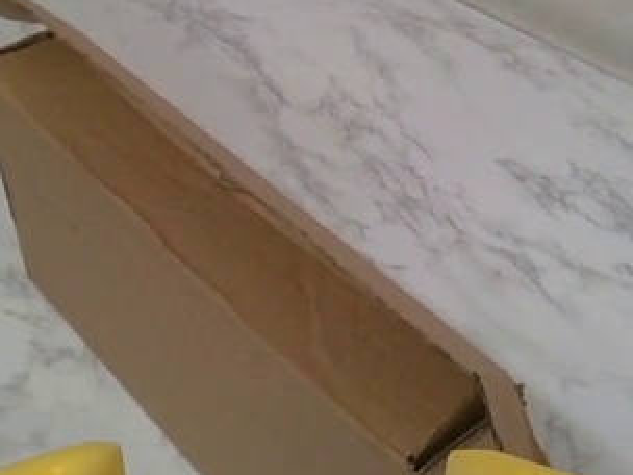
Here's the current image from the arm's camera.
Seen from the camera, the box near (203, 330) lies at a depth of 323 mm.
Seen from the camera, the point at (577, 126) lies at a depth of 646 mm.
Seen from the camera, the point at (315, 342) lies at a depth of 285 mm.
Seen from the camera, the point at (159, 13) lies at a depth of 711 mm.
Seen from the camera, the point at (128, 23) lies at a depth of 696 mm.
